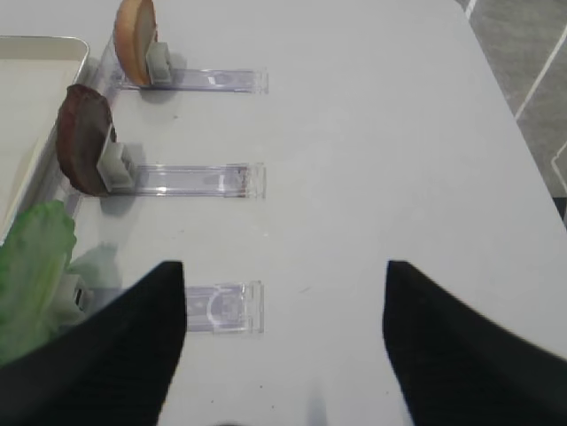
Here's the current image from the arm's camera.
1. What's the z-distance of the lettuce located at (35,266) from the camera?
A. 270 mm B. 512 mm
A. 270 mm
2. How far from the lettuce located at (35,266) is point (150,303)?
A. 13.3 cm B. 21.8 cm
B. 21.8 cm
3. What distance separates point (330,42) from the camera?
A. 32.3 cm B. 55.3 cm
B. 55.3 cm
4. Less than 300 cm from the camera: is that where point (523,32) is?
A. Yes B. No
A. Yes
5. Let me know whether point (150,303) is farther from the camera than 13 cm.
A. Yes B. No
B. No
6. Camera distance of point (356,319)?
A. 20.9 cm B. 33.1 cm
B. 33.1 cm
